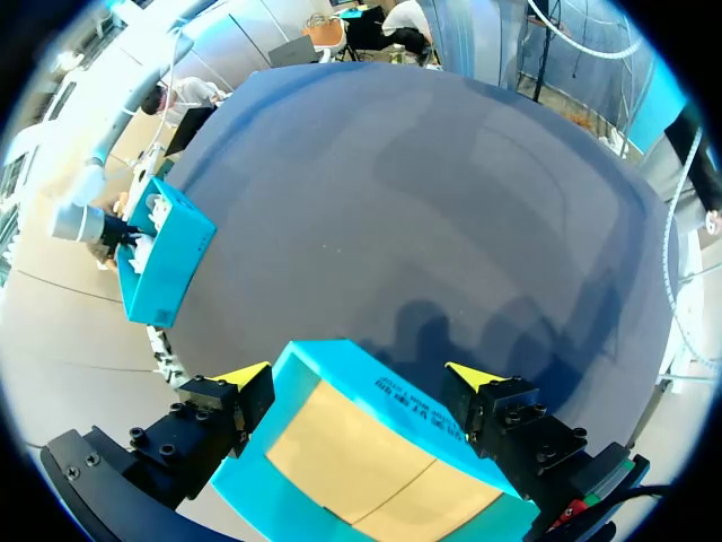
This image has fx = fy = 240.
Input: Between the point at (240, 358) and the point at (223, 272), which is nearer the lens?
Output: the point at (240, 358)
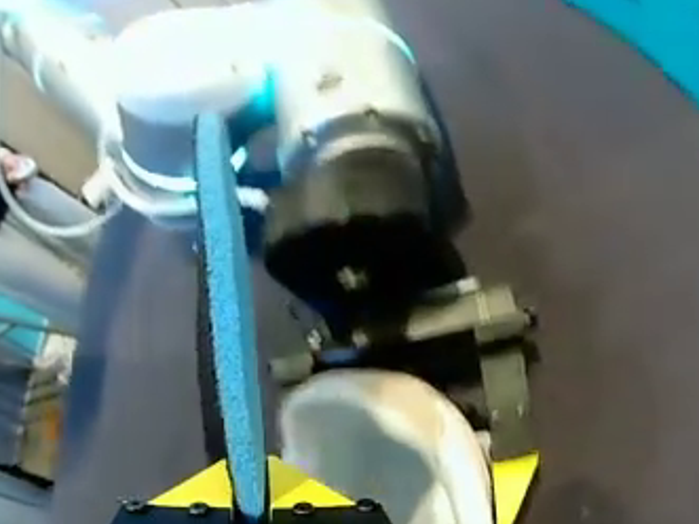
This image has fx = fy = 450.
Input: Between the point at (626, 282) and the point at (212, 442), which is nearer the lens?
Output: the point at (626, 282)
